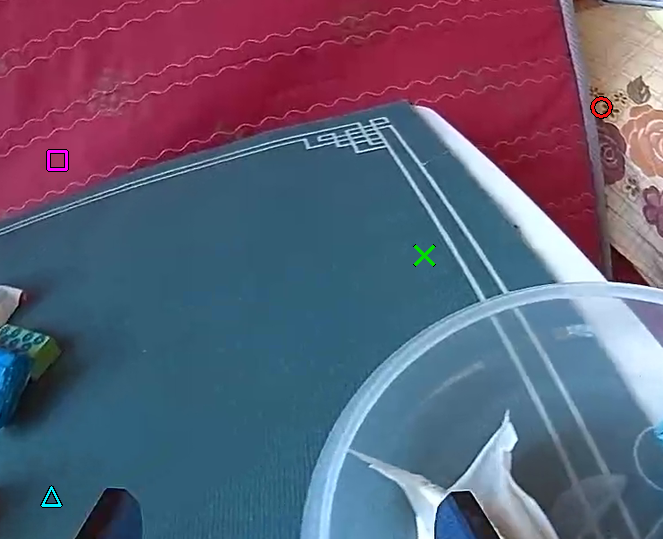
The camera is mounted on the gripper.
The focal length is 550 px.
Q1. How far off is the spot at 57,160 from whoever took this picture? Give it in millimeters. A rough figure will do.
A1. 630 mm.

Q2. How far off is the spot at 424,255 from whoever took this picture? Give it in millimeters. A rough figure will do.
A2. 340 mm.

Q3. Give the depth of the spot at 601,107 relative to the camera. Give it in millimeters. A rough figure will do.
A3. 834 mm.

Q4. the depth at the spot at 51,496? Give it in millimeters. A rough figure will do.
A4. 233 mm.

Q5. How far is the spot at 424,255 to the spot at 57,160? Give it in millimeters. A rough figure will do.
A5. 513 mm.

